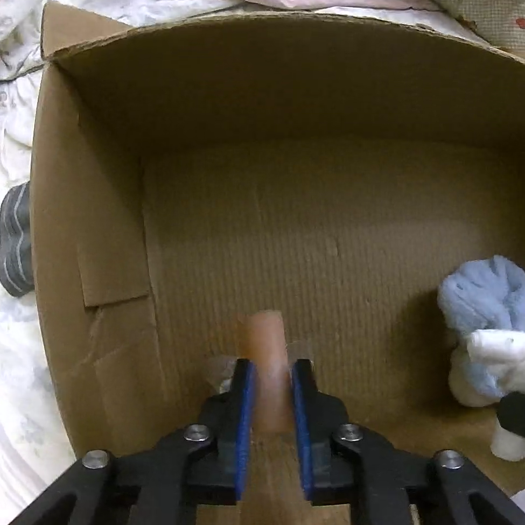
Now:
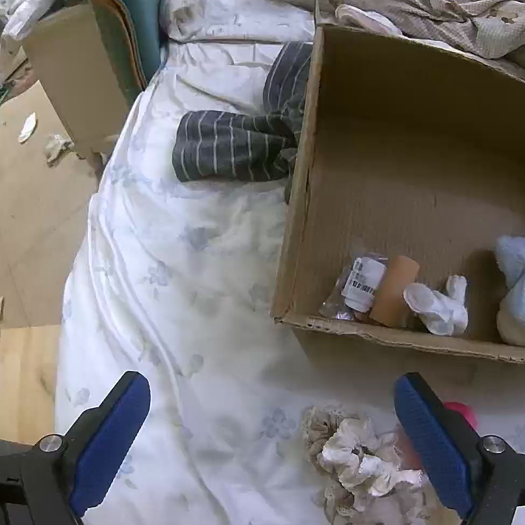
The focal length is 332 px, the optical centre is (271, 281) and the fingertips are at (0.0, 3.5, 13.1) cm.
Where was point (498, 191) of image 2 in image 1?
[432, 196]
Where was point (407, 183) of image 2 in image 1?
[289, 231]
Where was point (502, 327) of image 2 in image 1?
[456, 391]
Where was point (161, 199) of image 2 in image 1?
[4, 329]
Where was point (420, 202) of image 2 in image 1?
[315, 253]
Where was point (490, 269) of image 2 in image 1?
[434, 319]
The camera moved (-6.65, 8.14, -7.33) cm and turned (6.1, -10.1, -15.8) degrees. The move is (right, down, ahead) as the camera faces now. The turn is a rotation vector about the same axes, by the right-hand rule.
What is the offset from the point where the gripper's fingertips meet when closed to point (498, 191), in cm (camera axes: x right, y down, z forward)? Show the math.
In image 1: (432, 196)
Lens distortion: too large to triangulate
Depth ≈ 24.3 cm
Right of the camera ≈ 20.7 cm
Down from the camera ≈ -8.2 cm
From the fingertips = (right, down, depth) - fingertips = (20.7, -8.2, 24.3) - (0.0, 3.5, 13.1) = (20.7, -11.7, 11.2) cm
Between the fingers? no
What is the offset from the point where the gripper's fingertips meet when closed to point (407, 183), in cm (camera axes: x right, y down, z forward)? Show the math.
In image 1: (289, 231)
Lens distortion: too large to triangulate
Depth ≈ 25.1 cm
Right of the camera ≈ 11.2 cm
Down from the camera ≈ -8.1 cm
From the fingertips = (right, down, depth) - fingertips = (11.2, -8.1, 25.1) - (0.0, 3.5, 13.1) = (11.2, -11.6, 12.0) cm
Between the fingers? no
